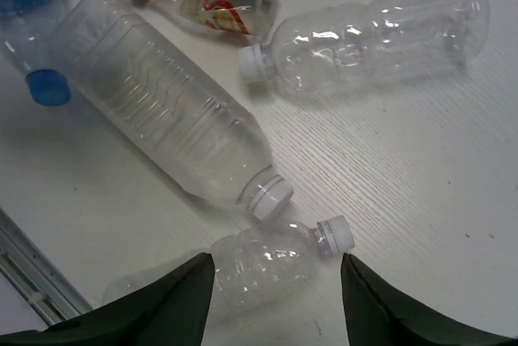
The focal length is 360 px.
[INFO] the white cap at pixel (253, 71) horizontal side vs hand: Left
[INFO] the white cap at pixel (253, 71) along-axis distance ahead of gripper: 22.1 centimetres
